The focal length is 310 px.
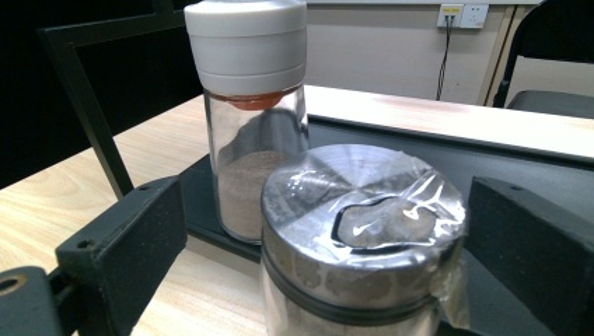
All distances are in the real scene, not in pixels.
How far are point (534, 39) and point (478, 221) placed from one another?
3.115 ft

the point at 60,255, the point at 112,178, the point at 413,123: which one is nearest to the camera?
the point at 60,255

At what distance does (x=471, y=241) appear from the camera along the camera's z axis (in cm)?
9.3

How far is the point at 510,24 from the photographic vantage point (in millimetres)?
1280

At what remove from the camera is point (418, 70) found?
152.5cm

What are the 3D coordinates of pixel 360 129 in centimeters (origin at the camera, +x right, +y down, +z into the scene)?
(8.1, -5.0, 38.2)

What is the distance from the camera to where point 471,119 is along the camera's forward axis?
0.440 metres

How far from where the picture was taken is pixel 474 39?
4.461ft

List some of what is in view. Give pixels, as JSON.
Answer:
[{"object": "steel lid", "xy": [360, 224]}]

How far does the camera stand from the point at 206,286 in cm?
18.6

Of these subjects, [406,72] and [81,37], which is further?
[406,72]

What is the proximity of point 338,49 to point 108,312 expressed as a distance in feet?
5.740

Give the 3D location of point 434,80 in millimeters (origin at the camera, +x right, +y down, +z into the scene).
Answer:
(690, -442, 1512)

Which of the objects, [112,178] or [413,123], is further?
[413,123]

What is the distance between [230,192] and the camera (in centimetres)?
18.6

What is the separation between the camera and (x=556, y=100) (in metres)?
1.021

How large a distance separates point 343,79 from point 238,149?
5.434 feet

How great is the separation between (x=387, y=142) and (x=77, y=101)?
296mm
